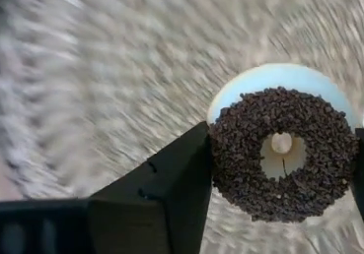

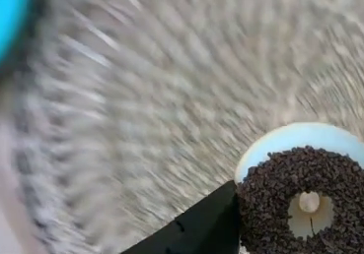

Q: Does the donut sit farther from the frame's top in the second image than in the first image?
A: yes
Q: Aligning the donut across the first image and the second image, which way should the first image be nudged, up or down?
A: down
